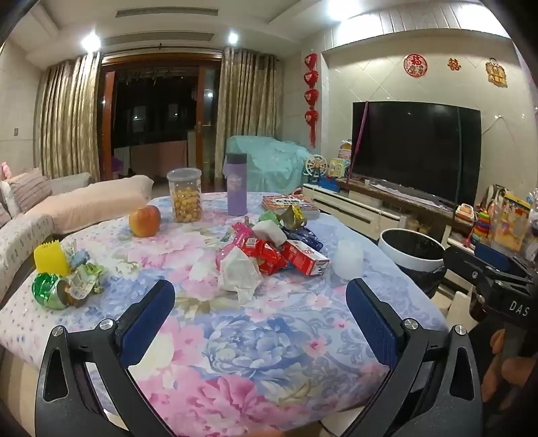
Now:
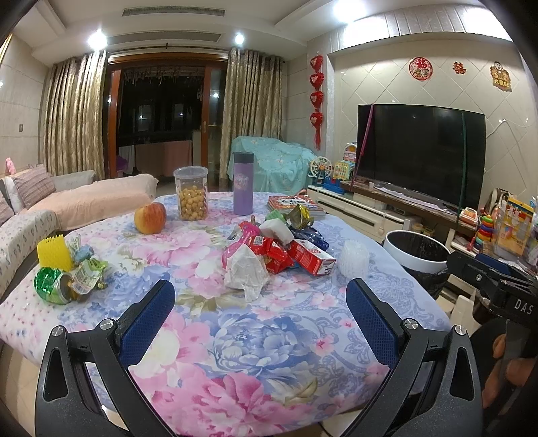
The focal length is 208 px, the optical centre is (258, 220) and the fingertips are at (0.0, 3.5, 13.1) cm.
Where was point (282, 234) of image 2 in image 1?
[275, 235]
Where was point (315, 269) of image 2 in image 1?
[308, 270]
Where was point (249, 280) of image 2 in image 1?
[242, 283]
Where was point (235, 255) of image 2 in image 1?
[228, 258]
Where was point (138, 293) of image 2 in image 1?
[133, 297]
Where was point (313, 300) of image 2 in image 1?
[307, 301]
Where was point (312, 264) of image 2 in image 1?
[306, 264]
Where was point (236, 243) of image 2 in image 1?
[229, 245]
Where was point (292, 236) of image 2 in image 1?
[284, 237]
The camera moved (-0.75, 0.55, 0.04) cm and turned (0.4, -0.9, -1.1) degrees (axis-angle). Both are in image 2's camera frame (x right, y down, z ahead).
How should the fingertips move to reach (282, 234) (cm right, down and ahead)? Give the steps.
Match in image 1: (275, 235)
Lens distortion: small
With the camera's turn undone = (275, 235) rotated by (-0.4, 0.9, 1.1) degrees = (278, 237)
Disparity in x = 278 - 282 = -4 px, too small to triangulate
Depth by eye ≈ 37.2 cm
Right of the camera = (x - centre x) · depth / focal length = (282 - 258) · 37.2 / 208 = 4.3 cm
Down from the camera = (y - centre y) · depth / focal length = (234 - 220) · 37.2 / 208 = 2.5 cm
From the fingertips = (right, down, depth) - fingertips = (4.3, 2.5, 37.2) - (0.0, 3.5, 13.1) = (4.3, -1.0, 24.1) cm
If I closed now, would that point be between the fingertips? no
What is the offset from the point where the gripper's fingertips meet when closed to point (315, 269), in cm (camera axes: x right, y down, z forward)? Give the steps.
Match in image 1: (308, 270)
Lens distortion: small
With the camera's turn undone = (308, 270) rotated by (-0.4, 0.9, 1.1) degrees = (311, 273)
Disparity in x = 311 - 315 = -4 px, too small to triangulate
Depth by eye ≈ 34.1 cm
Right of the camera ≈ 9.7 cm
Down from the camera ≈ 8.4 cm
From the fingertips = (right, down, depth) - fingertips = (9.7, 8.4, 34.1) - (0.0, 3.5, 13.1) = (9.7, 4.9, 21.0) cm
If I closed now, would that point be between the fingertips? no
